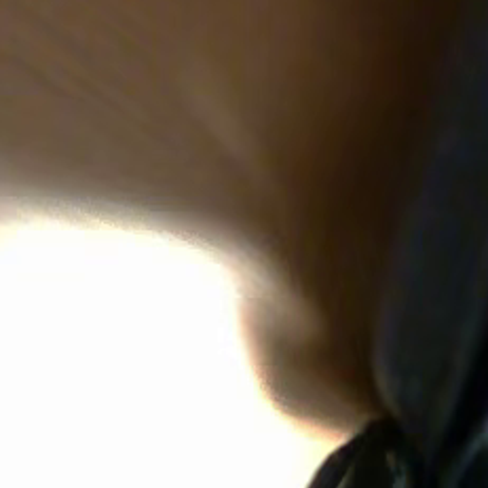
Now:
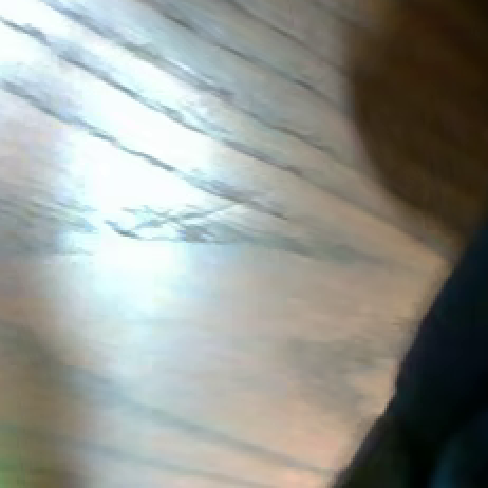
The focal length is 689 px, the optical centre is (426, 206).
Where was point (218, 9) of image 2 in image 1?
out of view
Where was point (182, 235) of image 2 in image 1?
out of view
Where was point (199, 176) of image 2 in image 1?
out of view
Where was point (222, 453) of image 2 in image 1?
out of view
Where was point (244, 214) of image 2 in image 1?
out of view
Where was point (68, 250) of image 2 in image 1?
out of view
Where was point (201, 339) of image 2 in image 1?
out of view
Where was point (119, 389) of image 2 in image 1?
out of view
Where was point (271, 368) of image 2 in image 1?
out of view
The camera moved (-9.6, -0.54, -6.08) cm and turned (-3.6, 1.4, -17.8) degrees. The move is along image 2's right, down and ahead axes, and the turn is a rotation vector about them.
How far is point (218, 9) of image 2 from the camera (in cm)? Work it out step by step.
Same point in image 1: out of view, so can't triangulate
Depth ~ 10.1 cm
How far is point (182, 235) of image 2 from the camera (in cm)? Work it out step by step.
Same point in image 1: out of view, so can't triangulate
Depth ~ 12.7 cm
